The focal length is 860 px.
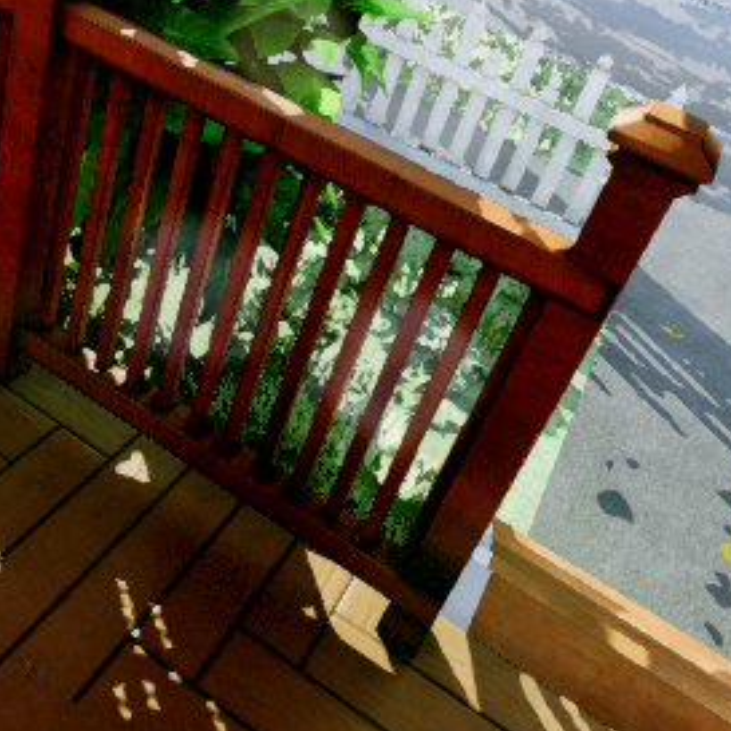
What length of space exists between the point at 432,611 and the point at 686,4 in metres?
13.8

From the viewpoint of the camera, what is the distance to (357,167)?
1.32 metres

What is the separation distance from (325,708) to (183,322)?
29.2 inches

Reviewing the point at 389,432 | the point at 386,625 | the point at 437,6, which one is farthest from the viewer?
the point at 437,6

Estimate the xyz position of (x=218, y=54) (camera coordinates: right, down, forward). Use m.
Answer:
(-0.40, -0.85, 2.20)

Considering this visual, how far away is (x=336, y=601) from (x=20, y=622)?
0.60 metres

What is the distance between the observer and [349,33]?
2881 millimetres

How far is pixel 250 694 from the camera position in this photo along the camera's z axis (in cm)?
168

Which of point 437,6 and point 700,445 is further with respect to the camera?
point 437,6

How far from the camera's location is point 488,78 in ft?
15.3

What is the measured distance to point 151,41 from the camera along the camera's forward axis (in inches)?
54.8

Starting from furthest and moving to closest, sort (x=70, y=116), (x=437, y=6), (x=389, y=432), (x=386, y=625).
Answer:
(x=437, y=6) > (x=389, y=432) > (x=386, y=625) > (x=70, y=116)

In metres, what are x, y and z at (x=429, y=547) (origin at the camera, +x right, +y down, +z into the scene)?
(0.11, 0.31, 1.67)

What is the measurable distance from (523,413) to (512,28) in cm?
868

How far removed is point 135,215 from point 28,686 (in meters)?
0.82

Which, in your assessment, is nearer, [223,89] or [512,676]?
[223,89]

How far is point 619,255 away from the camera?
1.23 metres

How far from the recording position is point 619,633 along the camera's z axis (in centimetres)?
231

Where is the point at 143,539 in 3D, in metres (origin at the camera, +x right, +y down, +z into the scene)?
(-0.45, 0.33, 1.83)

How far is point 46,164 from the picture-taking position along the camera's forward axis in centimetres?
165

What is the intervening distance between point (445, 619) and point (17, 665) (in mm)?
835

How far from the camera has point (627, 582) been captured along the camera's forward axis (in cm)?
327
